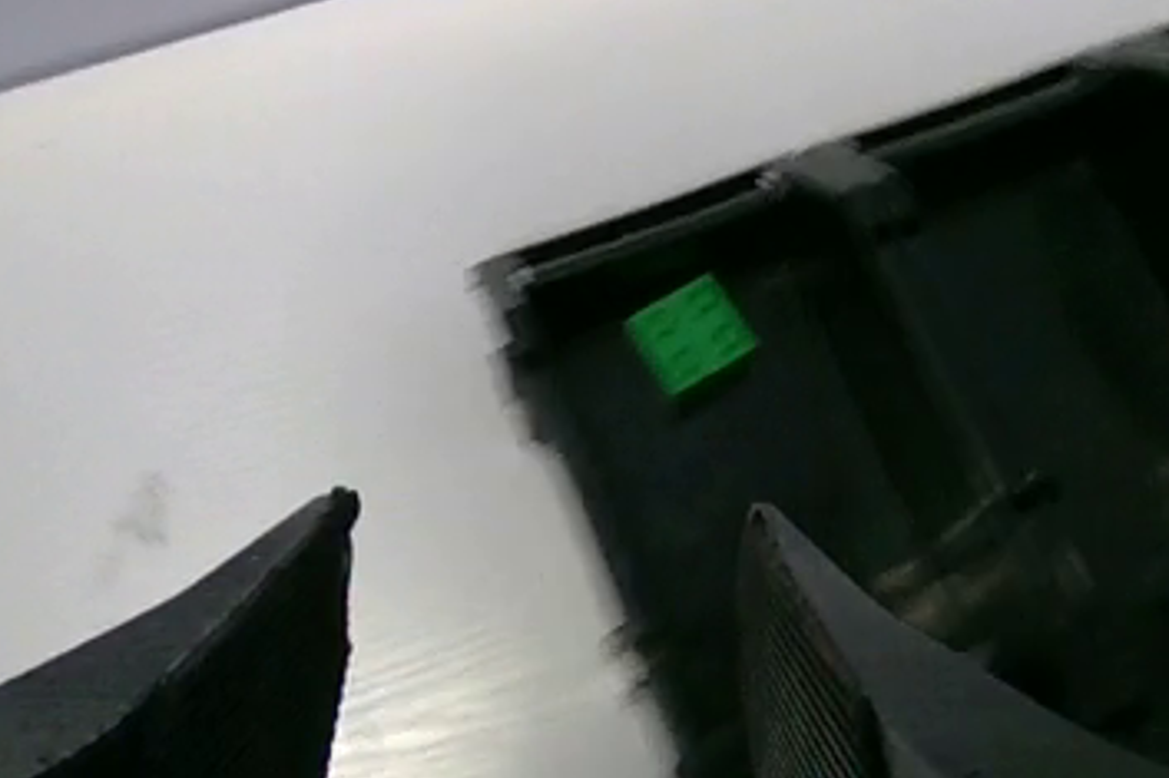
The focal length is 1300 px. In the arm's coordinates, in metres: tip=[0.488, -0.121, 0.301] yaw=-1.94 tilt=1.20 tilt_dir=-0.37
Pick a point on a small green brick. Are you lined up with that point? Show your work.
Small green brick: pixel (687, 336)
Going straight down, the gripper lands at: (568, 700)
Error right in the image: about 0.037 m
Error up in the image: about 0.120 m
Image right, in the arm's axes = (cos(yaw), sin(yaw)) = (cos(-1.94), sin(-1.94)) = (-0.361, -0.933)
Image up, in the arm's axes = (-sin(yaw), cos(yaw)) = (0.933, -0.361)
Move = error right * image right + error up * image up = 0.037 * (-0.361, -0.933) + 0.120 * (0.933, -0.361) = (0.099, -0.078) m
New position = tip + move = (0.488, -0.121) + (0.099, -0.078) = (0.587, -0.199) m
Distance to move = sqrt(0.099^2 + (-0.078)^2) = 0.126 m
Lined up (within 0.02 m)? 0.126 >= 0.02, so no
